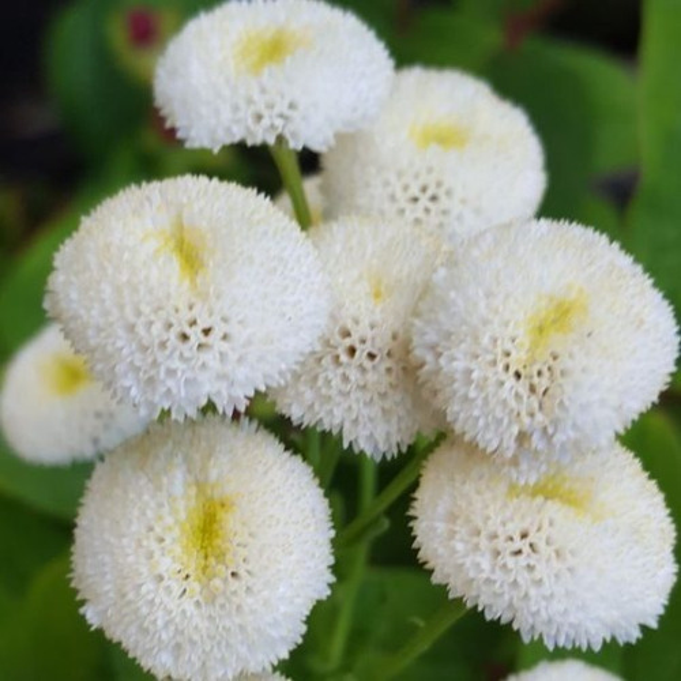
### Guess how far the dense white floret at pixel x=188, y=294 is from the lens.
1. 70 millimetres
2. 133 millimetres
2. 133 millimetres

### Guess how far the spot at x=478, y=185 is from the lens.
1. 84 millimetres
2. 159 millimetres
2. 159 millimetres

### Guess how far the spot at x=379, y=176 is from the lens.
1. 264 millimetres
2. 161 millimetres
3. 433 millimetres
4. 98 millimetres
2. 161 millimetres

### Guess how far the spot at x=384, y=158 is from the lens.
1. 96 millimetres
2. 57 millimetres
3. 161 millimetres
3. 161 millimetres

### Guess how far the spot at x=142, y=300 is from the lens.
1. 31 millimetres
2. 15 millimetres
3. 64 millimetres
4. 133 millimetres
4. 133 millimetres

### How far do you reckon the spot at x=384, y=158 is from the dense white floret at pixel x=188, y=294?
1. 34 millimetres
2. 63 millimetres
1. 34 millimetres

